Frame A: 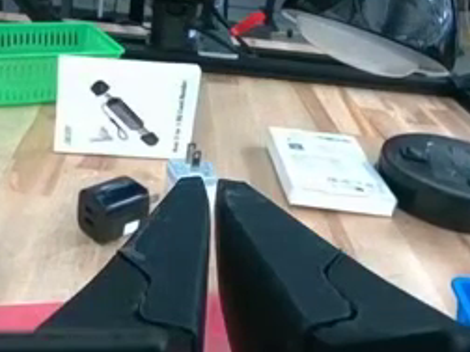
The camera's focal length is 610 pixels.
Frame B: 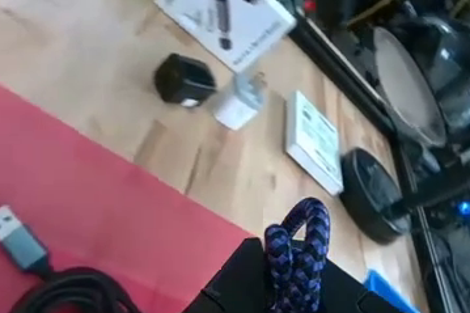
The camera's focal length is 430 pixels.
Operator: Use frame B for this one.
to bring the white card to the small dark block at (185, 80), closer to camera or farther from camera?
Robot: closer
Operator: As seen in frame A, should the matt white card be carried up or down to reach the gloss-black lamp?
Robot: up
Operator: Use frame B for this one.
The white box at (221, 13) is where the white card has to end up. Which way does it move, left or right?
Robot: left
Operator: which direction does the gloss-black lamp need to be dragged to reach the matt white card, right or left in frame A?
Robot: left
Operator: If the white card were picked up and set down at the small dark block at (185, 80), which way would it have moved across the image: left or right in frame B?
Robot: left
